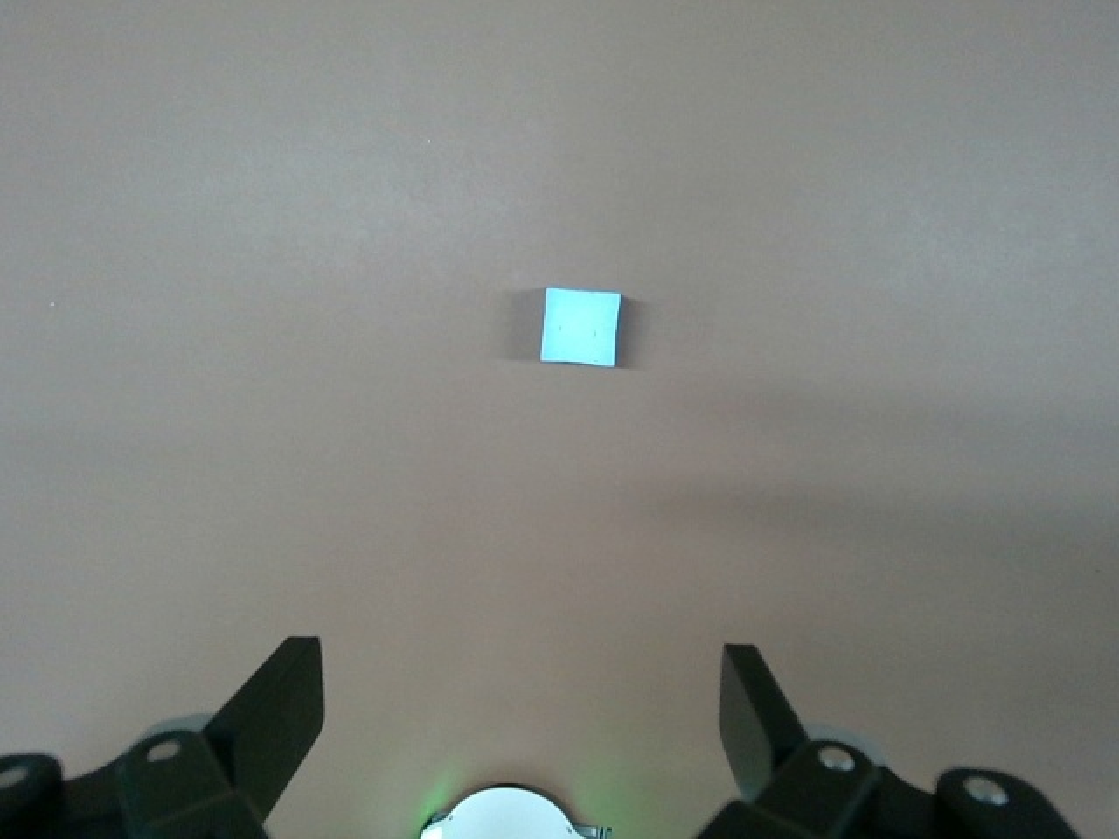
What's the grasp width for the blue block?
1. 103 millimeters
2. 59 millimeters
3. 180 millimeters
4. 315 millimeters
2
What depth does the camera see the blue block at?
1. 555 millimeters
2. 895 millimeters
1
